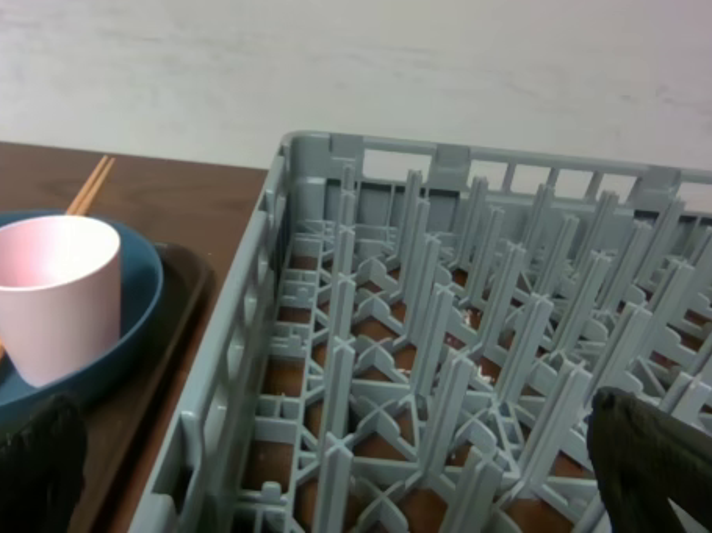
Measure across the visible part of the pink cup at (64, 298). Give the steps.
Actual size ≈ 8.9 cm
Endpoints: (24, 220), (95, 356)
Apparent size = sqrt((95 - 24)^2 + (356 - 220)^2) = 153 px
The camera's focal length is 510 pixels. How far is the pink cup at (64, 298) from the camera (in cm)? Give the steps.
Depth = focal length * actual size / apparent size = 510 * 8.9 / 153 = 29.7 cm
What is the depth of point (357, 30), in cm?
51.8
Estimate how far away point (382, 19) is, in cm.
51.0
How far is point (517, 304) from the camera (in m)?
0.399
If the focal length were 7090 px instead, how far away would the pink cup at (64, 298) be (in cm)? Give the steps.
Depth = focal length * actual size / apparent size = 7090 * 8.9 / 153 = 412.4 cm
